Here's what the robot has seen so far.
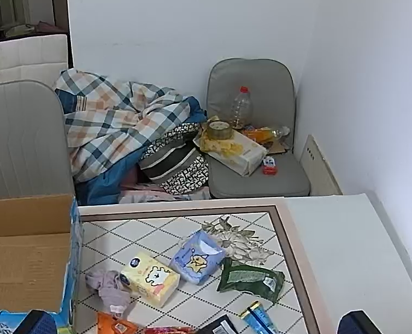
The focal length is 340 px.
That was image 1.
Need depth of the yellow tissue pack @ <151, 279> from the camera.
I'd estimate 599 millimetres.
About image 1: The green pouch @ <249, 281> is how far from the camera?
Somewhere near 640 millimetres.
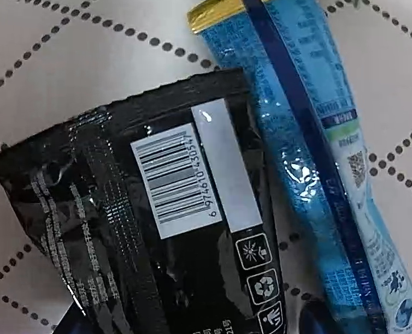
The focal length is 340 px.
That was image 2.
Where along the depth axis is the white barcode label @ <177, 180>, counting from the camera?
The depth is 81 millimetres.
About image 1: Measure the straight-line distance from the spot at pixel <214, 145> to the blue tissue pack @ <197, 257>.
I get 720 millimetres.
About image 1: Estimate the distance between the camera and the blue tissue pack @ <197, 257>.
It's about 647 millimetres away.
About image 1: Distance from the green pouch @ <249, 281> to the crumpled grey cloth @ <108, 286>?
Best guess: 278 millimetres.
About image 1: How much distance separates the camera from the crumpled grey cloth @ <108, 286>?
Depth: 591 millimetres.
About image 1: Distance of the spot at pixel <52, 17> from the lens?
Maybe 3370 millimetres.
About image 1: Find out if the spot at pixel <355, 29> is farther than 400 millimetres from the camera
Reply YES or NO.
YES
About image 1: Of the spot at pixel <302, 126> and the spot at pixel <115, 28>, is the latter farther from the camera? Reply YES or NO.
NO
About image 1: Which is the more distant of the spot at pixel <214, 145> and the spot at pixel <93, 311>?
Looks like the spot at pixel <214, 145>.
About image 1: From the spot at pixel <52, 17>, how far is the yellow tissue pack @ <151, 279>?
Approximately 3800 millimetres.
